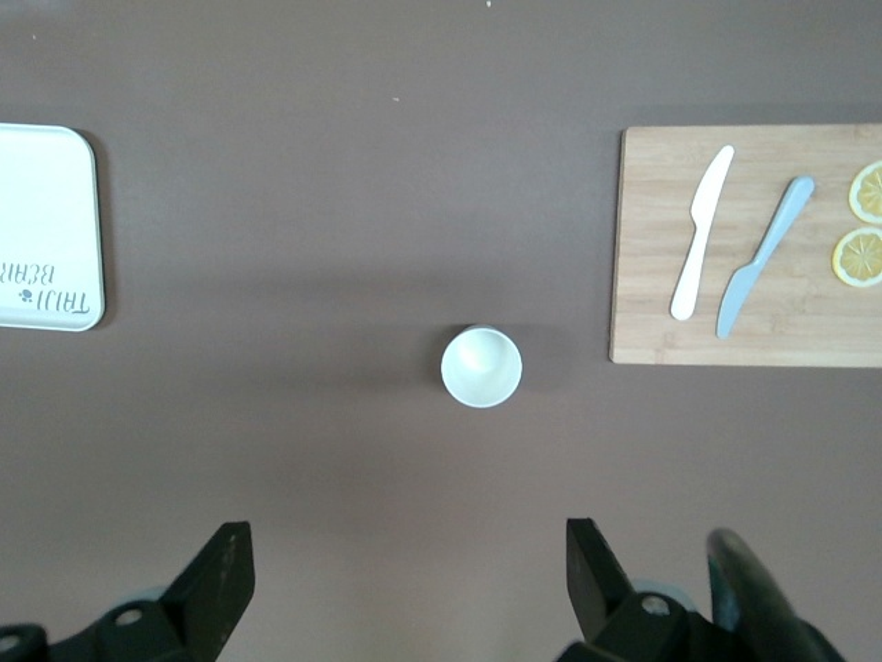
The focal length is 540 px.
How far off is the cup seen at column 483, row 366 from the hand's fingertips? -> 418 mm from the fingertips.
